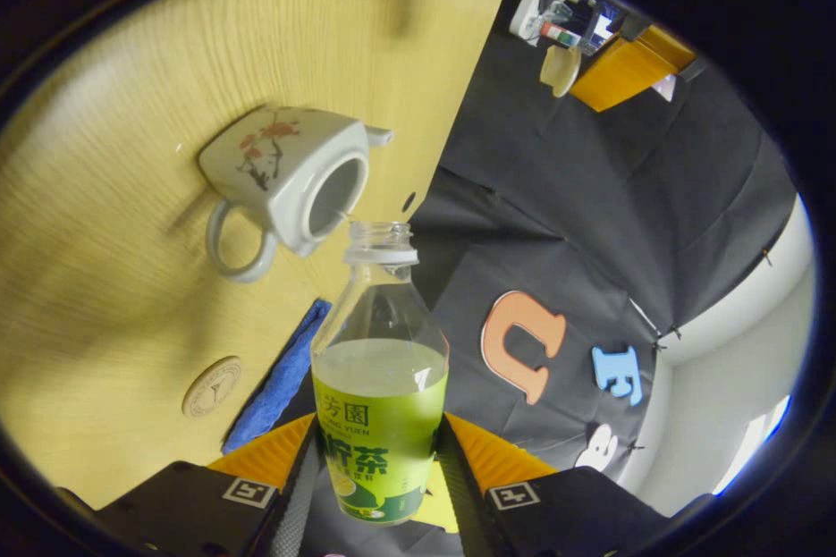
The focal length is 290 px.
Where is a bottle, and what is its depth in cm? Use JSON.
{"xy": [381, 350], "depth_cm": 10.4}
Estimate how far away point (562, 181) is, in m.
0.700
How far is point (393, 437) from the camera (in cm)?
10.1
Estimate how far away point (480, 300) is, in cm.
79.9
